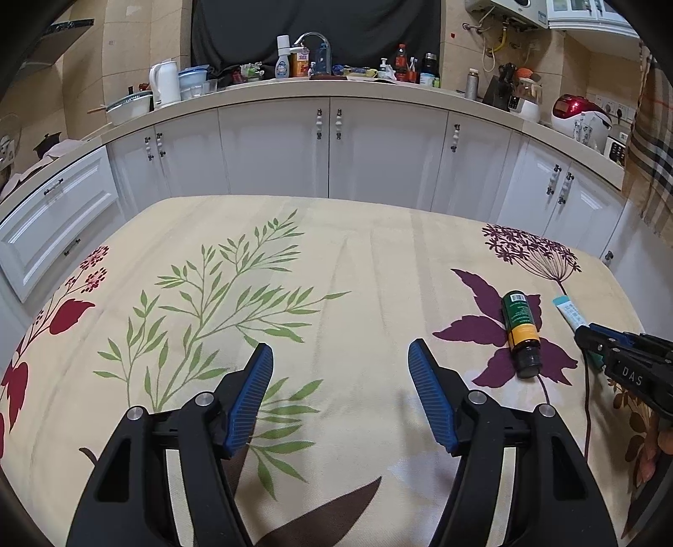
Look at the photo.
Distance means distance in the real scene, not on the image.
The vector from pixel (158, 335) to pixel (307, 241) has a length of one hundred fifty-nine millimetres.
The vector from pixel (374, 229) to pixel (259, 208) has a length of one hundred forty-four millimetres.
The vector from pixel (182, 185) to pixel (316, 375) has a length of one thousand one hundred sixty-seven millimetres.
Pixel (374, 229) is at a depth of two hundred sixty-six millimetres.
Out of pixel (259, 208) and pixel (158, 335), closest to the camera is pixel (158, 335).
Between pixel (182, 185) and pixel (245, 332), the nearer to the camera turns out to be pixel (245, 332).
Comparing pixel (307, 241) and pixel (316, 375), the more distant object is pixel (307, 241).
